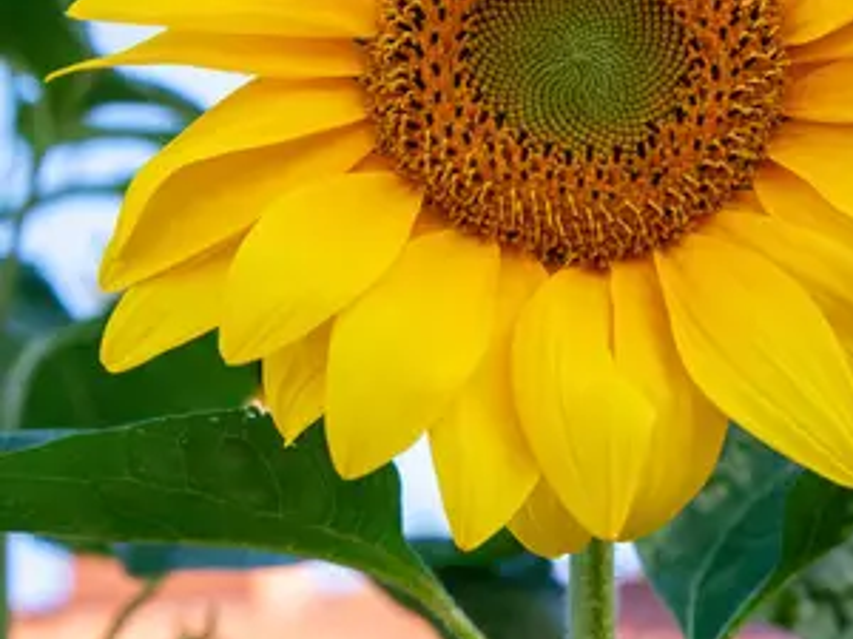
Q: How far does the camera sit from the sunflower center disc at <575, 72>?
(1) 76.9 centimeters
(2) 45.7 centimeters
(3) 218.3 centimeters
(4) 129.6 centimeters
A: 1
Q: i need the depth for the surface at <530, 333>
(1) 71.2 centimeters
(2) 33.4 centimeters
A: 1
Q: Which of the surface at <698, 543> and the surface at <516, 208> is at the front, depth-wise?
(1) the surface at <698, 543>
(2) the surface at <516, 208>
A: 2
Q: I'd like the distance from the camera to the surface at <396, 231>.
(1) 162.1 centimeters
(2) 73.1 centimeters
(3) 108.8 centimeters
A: 2
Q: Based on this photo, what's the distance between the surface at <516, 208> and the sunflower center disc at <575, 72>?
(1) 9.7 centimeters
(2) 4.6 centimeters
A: 2
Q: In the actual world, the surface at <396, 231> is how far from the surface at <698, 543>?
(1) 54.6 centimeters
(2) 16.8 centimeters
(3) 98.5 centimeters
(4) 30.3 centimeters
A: 2
